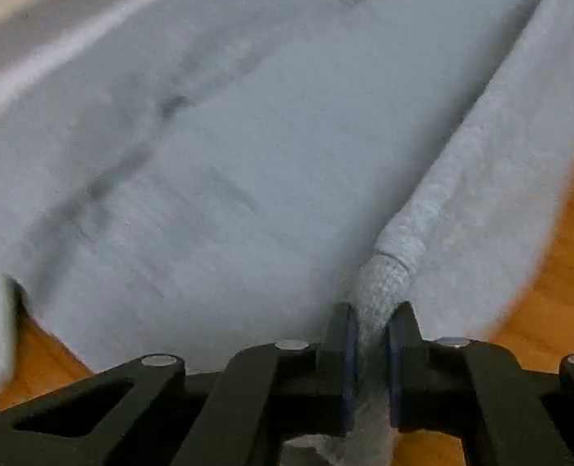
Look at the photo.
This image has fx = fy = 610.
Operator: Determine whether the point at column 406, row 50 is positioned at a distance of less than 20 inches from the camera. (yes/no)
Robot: yes
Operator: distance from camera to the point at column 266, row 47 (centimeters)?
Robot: The camera sees the point at column 266, row 47 at a depth of 41.9 centimeters.
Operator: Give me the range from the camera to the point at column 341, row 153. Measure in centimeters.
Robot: The point at column 341, row 153 sits 34.8 centimeters from the camera.
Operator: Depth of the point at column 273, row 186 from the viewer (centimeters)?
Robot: The z-distance from the camera to the point at column 273, row 186 is 33.4 centimeters.
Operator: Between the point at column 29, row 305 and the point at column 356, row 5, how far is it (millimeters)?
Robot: A string stretched from the point at column 356, row 5 to the point at column 29, row 305 would measure 324 millimeters.
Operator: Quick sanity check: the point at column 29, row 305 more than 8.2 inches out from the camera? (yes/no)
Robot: yes
